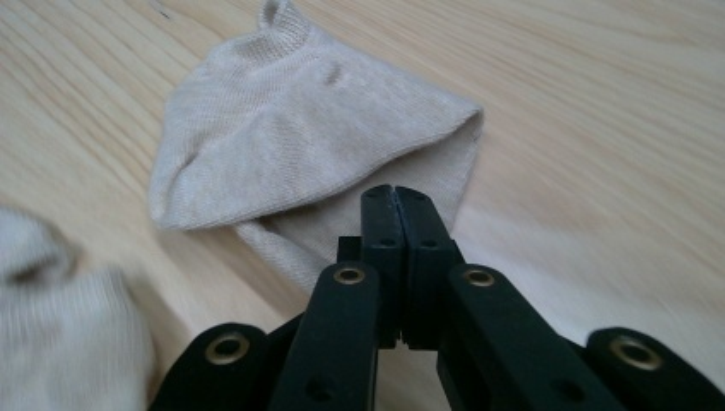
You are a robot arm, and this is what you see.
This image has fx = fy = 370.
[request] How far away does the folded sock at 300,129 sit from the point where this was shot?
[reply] ~11.6 centimetres
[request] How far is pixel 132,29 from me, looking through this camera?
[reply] ~15.7 centimetres
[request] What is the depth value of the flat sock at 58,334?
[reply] ~9.6 centimetres
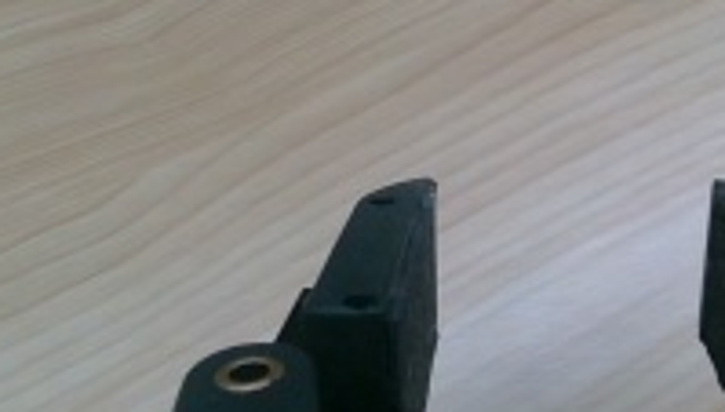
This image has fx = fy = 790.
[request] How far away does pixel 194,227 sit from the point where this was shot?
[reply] ~19.3 centimetres
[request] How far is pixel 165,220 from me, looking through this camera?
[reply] ~19.6 centimetres
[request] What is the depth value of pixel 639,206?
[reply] ~17.4 centimetres
